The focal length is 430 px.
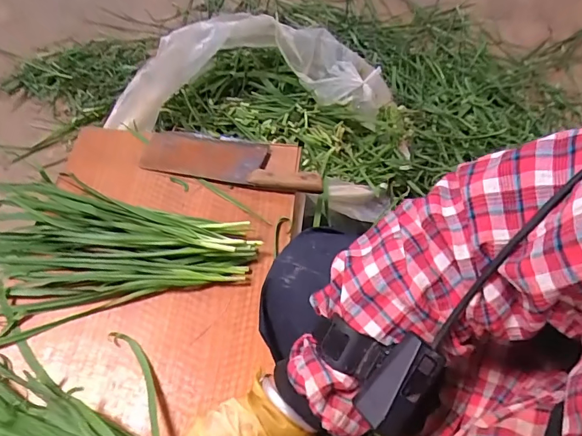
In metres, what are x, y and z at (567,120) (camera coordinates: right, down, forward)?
(0.745, -0.264, 1.167)

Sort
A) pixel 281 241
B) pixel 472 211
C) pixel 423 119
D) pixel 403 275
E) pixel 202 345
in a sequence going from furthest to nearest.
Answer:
pixel 423 119
pixel 281 241
pixel 202 345
pixel 403 275
pixel 472 211

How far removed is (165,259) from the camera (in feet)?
1.835

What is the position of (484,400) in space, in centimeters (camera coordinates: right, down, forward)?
(16.5, 15.6, 37.0)

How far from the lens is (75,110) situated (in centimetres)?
115.1

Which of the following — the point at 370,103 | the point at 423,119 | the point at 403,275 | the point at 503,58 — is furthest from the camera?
the point at 503,58

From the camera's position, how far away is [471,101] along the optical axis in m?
1.127

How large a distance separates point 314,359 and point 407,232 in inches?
4.70

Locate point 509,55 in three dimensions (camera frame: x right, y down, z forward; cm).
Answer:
(66.6, -49.6, 132.0)

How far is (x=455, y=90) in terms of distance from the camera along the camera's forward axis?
119.0 cm

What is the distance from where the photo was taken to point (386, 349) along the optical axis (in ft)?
1.071

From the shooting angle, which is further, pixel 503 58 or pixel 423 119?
pixel 503 58

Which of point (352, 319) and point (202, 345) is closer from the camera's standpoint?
point (352, 319)

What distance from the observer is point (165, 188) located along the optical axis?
64.9 cm

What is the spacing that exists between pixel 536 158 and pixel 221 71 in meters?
0.843

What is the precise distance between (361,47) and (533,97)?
0.512 m

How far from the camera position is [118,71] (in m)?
1.265

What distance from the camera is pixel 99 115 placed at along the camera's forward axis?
3.734 feet

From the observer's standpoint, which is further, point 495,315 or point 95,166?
point 95,166

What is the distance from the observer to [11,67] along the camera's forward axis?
4.079 ft

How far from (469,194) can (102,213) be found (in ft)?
1.573

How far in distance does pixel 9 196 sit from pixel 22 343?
0.793 ft

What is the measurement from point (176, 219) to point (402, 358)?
37.4 centimetres
